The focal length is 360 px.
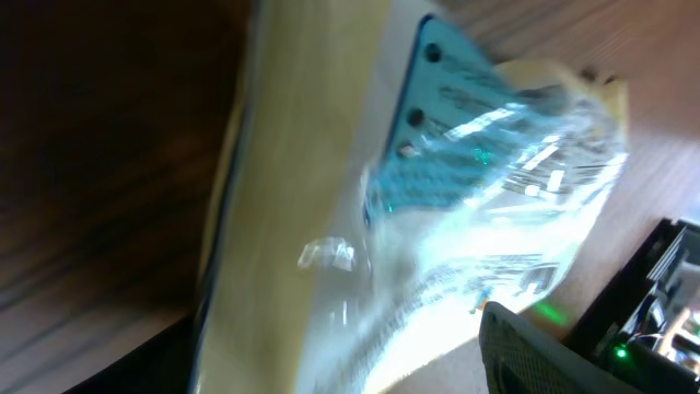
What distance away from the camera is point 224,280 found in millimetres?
97

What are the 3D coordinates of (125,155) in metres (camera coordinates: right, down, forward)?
(-0.050, -0.009, 0.077)

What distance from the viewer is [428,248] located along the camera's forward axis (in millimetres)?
121

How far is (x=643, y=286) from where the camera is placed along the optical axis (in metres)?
0.377

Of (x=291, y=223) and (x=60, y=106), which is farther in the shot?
(x=291, y=223)

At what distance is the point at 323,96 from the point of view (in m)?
0.092

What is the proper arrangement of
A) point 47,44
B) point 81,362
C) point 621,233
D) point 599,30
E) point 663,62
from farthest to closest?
point 621,233 > point 663,62 > point 599,30 > point 81,362 > point 47,44

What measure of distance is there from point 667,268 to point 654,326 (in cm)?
6.8

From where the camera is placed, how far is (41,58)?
0.211ft

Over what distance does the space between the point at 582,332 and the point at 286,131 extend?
15.42 inches

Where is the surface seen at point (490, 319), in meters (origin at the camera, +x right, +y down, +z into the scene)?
(0.035, 0.031, 0.089)

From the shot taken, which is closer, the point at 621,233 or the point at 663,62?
the point at 663,62

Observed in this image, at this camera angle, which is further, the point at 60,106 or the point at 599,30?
the point at 599,30

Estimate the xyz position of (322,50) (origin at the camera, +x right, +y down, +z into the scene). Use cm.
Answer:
(-0.7, -3.7, 8.9)

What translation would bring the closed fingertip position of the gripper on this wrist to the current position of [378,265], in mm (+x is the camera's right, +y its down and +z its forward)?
(10, -12, 17)

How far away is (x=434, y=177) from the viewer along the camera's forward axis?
112 millimetres

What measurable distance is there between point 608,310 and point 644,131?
0.641ft

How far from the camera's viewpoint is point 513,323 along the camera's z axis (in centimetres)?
7.9

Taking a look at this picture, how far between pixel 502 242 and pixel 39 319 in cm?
14.8

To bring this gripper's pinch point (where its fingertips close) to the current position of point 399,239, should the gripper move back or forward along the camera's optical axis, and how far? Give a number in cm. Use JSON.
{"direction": "forward", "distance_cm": 1.8}

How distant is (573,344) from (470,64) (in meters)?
0.354

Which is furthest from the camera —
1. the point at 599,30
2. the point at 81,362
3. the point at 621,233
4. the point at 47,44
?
the point at 621,233

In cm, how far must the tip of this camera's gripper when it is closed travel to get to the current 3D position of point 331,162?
4.4

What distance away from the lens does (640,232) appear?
370mm

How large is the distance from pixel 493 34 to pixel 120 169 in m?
0.132

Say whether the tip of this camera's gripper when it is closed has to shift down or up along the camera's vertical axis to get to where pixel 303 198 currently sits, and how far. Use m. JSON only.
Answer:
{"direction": "up", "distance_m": 0.033}

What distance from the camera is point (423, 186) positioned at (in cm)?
11.1
